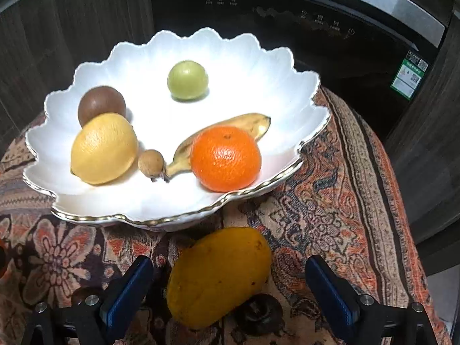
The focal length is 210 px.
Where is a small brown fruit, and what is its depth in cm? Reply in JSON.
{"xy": [151, 164], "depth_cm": 15.6}
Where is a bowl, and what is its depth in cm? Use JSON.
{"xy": [245, 56], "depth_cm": 21.1}
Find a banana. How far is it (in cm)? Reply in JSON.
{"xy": [245, 123], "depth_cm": 16.5}
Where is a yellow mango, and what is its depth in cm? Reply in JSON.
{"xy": [218, 276], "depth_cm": 10.7}
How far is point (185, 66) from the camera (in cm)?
18.8
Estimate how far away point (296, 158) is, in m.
0.108
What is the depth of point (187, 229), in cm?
15.4
